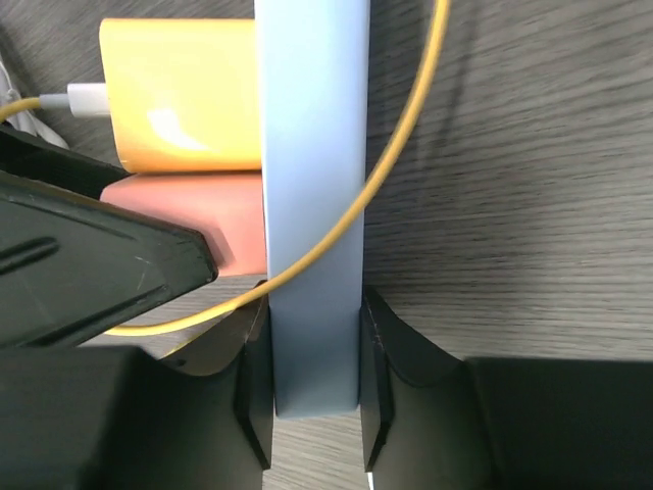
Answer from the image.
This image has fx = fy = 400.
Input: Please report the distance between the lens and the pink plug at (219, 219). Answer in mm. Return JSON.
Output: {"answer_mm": 109}
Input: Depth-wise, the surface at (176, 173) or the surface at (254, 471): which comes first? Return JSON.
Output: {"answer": "surface at (254, 471)"}
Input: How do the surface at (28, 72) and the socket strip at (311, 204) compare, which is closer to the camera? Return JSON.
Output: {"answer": "socket strip at (311, 204)"}
